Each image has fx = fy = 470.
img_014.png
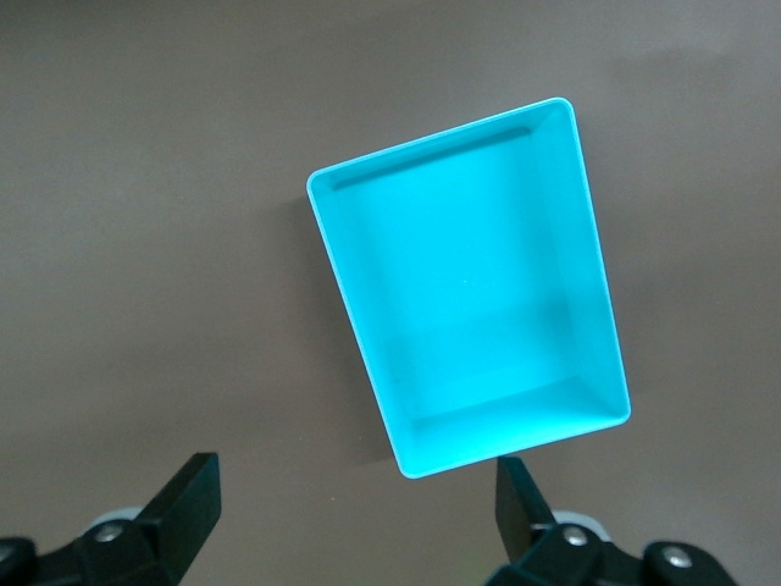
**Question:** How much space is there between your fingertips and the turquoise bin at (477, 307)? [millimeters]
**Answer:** about 398 mm

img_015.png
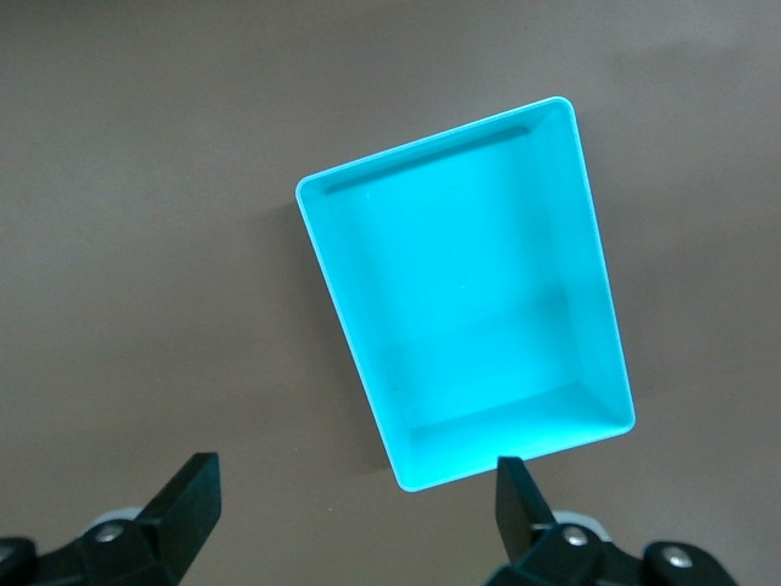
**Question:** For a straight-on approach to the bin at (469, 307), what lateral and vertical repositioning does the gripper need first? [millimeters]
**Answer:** right 99 mm, then up 4 mm

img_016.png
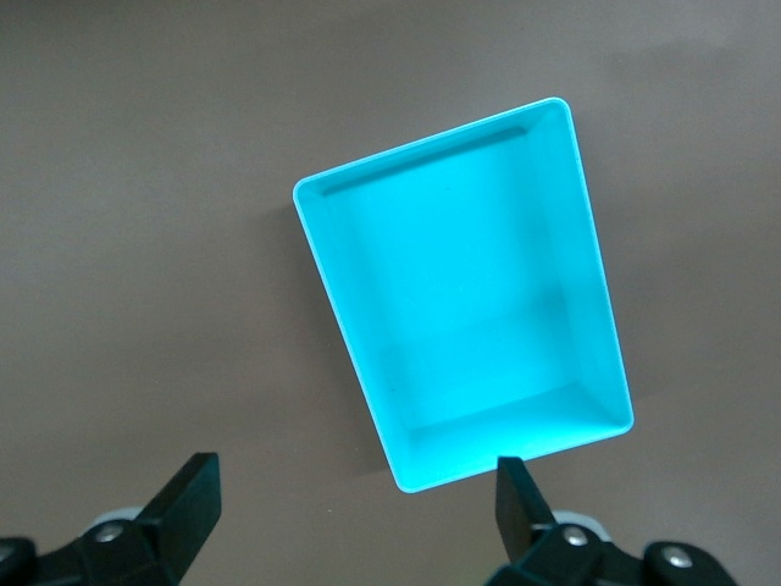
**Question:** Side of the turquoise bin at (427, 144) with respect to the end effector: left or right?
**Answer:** right

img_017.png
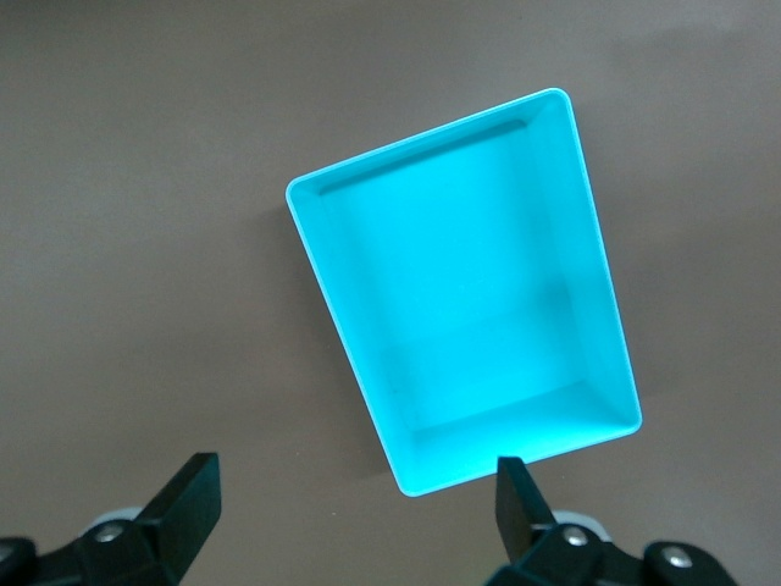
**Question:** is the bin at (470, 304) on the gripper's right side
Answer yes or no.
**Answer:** yes

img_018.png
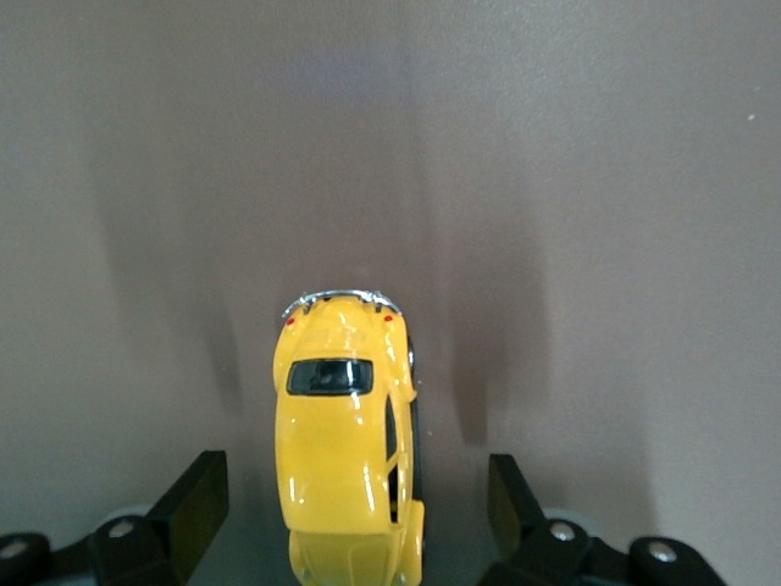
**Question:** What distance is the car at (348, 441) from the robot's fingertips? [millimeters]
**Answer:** about 35 mm

